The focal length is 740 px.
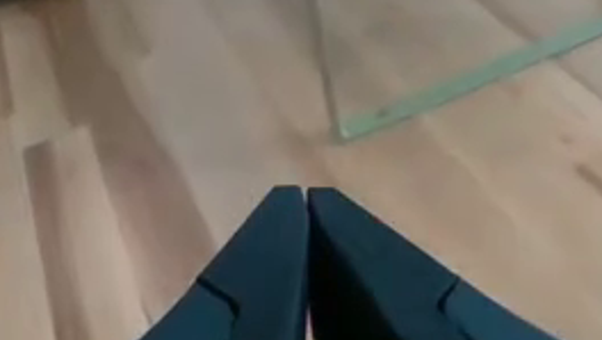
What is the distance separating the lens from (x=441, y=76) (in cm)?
44.8

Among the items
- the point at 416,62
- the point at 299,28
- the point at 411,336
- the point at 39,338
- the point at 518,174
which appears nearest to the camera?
the point at 411,336

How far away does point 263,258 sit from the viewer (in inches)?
3.19

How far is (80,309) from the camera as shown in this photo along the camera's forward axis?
368 millimetres

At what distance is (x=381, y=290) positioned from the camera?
74 millimetres

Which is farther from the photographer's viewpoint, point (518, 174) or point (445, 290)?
point (518, 174)

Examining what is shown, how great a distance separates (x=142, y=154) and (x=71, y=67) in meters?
0.119

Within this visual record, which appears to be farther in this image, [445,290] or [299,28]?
[299,28]

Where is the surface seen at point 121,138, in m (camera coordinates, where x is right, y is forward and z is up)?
(-0.111, 0.452, 0.020)

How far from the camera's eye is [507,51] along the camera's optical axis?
1.493ft

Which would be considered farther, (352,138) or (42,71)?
(42,71)

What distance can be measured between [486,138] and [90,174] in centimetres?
22.7

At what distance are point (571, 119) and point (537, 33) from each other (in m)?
0.079

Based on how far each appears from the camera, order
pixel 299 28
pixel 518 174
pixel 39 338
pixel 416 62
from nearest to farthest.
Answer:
pixel 39 338 → pixel 518 174 → pixel 416 62 → pixel 299 28

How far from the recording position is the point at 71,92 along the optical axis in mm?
492

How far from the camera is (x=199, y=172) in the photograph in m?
0.422

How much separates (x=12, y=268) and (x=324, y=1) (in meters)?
0.277

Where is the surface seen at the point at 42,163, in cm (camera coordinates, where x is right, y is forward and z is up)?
(-15.9, 44.6, 0.4)

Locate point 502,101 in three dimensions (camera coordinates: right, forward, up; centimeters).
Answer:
(11.3, 42.5, 4.0)

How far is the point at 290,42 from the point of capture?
19.45 inches

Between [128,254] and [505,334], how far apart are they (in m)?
0.340

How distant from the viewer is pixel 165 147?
0.439m

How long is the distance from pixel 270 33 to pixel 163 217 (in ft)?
0.548
